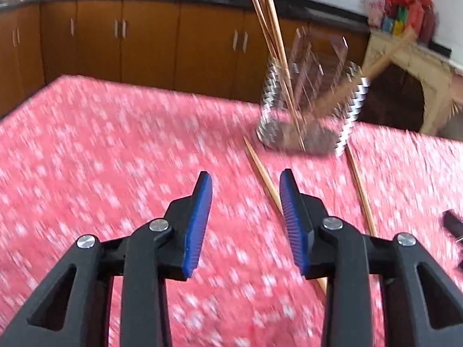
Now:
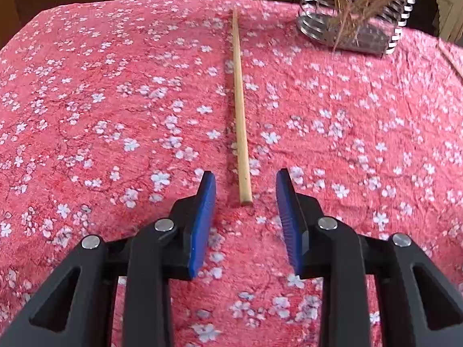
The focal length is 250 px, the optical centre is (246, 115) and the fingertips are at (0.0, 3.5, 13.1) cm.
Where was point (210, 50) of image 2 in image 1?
[181, 145]
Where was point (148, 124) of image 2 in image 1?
[127, 191]
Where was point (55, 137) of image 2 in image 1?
[65, 183]
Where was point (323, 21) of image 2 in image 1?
[277, 127]
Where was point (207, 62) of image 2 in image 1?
[177, 154]
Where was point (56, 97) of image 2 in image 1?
[69, 155]
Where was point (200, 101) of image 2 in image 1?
[164, 183]
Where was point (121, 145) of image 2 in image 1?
[108, 200]
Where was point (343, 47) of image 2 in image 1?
[290, 149]
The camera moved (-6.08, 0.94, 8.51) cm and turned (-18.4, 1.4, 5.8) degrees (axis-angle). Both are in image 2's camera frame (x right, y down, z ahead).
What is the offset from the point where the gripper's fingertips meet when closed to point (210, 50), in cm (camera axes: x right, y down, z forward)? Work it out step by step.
Same point in image 1: (181, 145)
Lens distortion: small
Without the rotation = (181, 145) rotated by (18.4, -1.4, -5.8) degrees = (173, 71)
Parallax in x = 173 - 210 = -37 px
Pixels from centre = 173 - 246 = -73 px
Depth = (focal length · move right - pixels from centre · move ahead) / parallax = (250 · (-6.08) - (-73) · 8.51) / (-37) = (-1520 - (-621.23)) / (-37) = -898.77 / (-37) = 24.3 cm
Right of the camera ≈ -3.7 cm
Down from the camera ≈ -6.5 cm
From the fingertips = (right, down, depth) - fingertips = (-3.7, -6.5, 24.3) - (0.0, 3.5, 13.1) = (-3.7, -10.0, 11.2) cm
Between the fingers? no
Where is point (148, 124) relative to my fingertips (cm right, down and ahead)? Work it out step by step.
Same point in image 1: (127, 191)
Lens distortion: too large to triangulate
Estimated depth ≈ 16.8 cm
Right of the camera ≈ -7.0 cm
Down from the camera ≈ 0.7 cm
From the fingertips = (right, down, depth) - fingertips = (-7.0, 0.7, 16.8) - (0.0, 3.5, 13.1) = (-7.0, -2.8, 3.7) cm
Between the fingers? no
